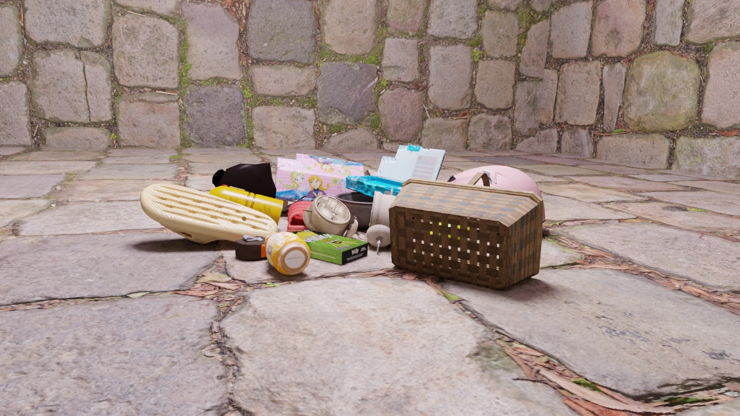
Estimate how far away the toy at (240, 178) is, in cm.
123.3
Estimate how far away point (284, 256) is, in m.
0.842
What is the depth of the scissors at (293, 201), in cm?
124.8
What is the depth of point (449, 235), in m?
1.082
